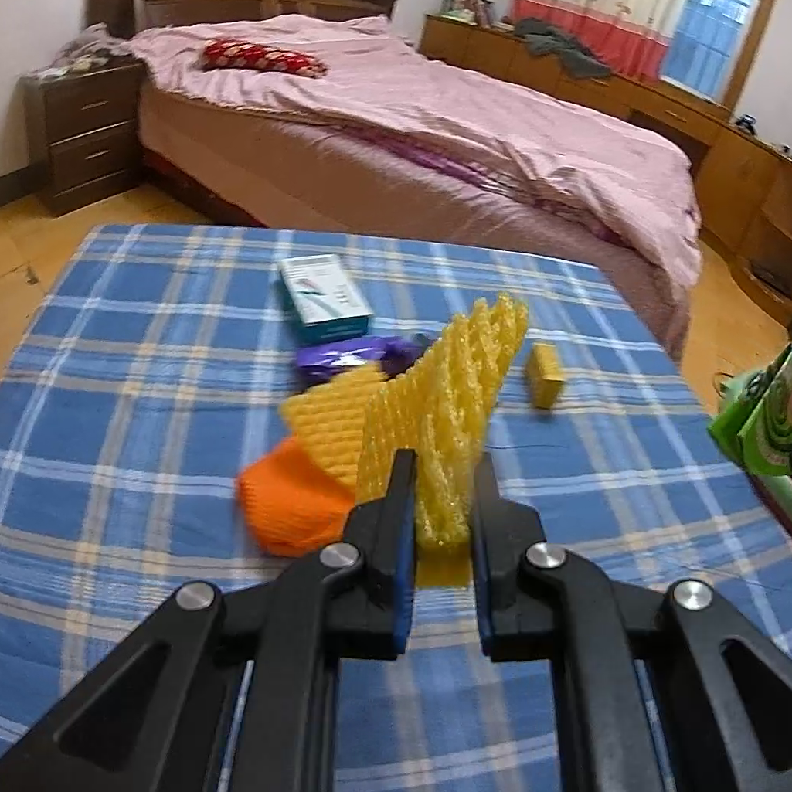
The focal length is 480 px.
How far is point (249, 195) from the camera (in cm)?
124.3
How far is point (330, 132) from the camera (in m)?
1.078
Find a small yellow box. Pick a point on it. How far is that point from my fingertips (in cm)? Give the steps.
Where the fingertips would meet: pixel (448, 466), depth ~ 13.1 cm
Small yellow box: pixel (542, 371), depth ~ 32.8 cm
Forward = object depth - fingertip depth = 32.8 - 13.1 = 19.7 cm
Right of the fingertips ~ 6.5 cm
Down from the fingertips ~ -1.5 cm
Distance = sqrt(forward**2 + right**2 + down**2) = sqrt(19.7**2 + 6.5**2 + (-1.5)**2) = 20.8 cm
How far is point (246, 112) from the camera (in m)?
1.129
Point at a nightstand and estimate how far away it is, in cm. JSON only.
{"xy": [83, 116], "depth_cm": 113.3}
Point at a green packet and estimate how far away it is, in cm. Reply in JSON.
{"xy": [778, 409], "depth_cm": 18.1}
